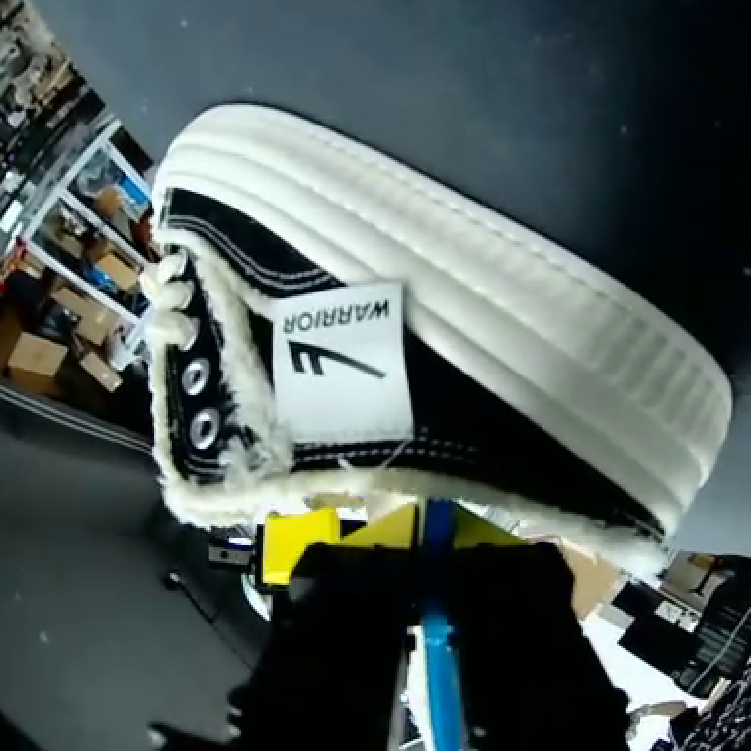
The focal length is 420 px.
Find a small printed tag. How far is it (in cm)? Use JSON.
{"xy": [340, 372], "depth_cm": 9.1}
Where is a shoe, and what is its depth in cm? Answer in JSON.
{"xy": [560, 408], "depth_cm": 8.0}
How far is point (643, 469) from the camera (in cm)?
7.6
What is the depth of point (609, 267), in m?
0.082
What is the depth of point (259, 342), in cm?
10.7
